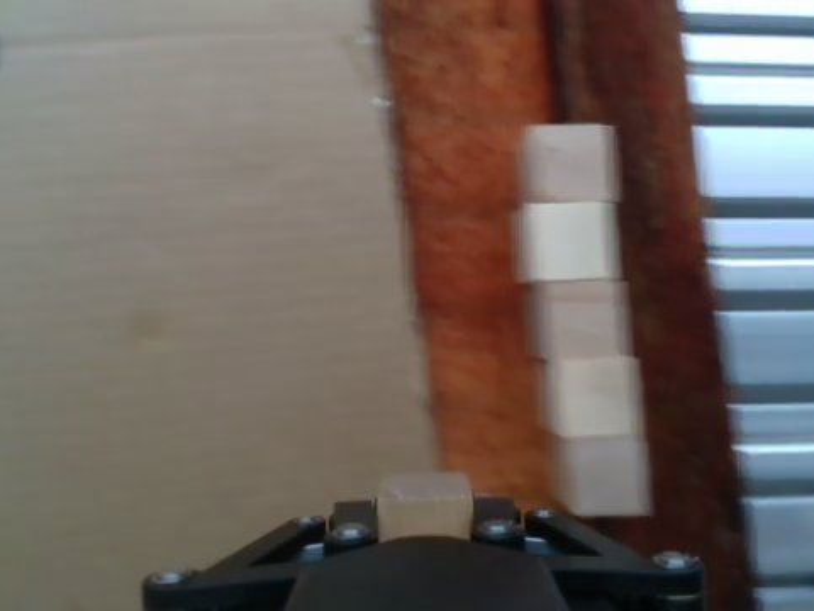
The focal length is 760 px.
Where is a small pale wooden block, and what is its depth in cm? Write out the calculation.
Pixel: (604, 474)
Opposite edges: (557, 476), (648, 476)
Apparent size = 648 - 557 = 91 px
Actual size ≈ 3.5 cm
Distance = focal length · actual size / apparent size = 760 · 3.5 / 91 = 29.2 cm
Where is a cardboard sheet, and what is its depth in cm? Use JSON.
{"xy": [155, 347], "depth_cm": 29.8}
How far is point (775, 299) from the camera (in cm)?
33.3
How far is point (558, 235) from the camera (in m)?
0.293
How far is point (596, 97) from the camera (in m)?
0.327
